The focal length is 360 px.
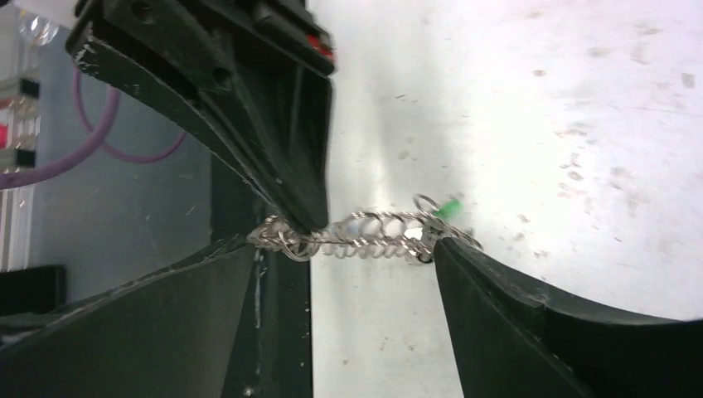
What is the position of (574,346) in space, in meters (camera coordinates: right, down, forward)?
(0.038, 0.025, 0.060)

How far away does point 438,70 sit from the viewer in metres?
0.36

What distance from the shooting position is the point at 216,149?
16.4 cm

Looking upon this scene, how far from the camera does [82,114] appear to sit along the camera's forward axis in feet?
1.84

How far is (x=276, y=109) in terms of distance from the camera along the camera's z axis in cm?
17.1

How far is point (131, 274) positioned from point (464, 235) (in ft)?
1.44

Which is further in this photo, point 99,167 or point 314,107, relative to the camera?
point 99,167

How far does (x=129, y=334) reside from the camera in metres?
0.07

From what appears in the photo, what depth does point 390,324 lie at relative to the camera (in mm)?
356

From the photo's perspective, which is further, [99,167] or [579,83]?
[99,167]

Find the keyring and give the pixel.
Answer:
[377, 236]

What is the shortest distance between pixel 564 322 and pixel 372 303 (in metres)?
0.31

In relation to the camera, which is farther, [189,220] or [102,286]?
[102,286]

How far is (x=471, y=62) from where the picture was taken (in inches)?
13.89

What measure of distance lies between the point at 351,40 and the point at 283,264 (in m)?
0.26

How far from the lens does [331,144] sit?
39.9 centimetres

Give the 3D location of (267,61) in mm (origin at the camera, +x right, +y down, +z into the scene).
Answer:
(-38, -63, 165)

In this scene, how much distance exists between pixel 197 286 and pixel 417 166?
11.44 inches
